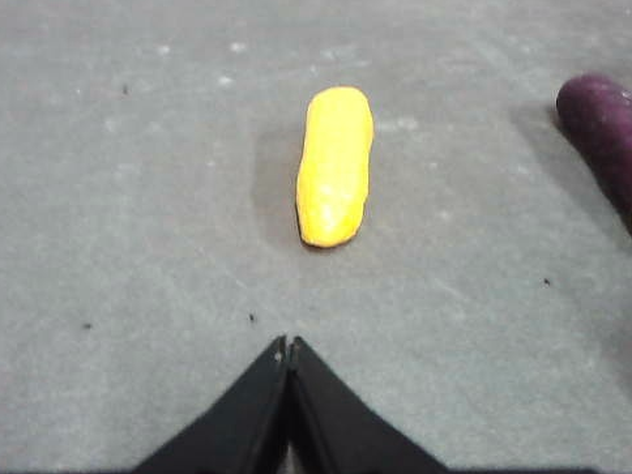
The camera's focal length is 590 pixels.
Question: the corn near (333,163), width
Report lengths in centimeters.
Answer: About 3.7 cm.

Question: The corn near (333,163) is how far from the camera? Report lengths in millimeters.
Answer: Depth: 310 mm.

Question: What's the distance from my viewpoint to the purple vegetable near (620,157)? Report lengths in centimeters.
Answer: About 34.3 cm.

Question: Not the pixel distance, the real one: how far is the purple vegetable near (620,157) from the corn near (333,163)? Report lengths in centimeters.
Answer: It comes to 17.1 cm.

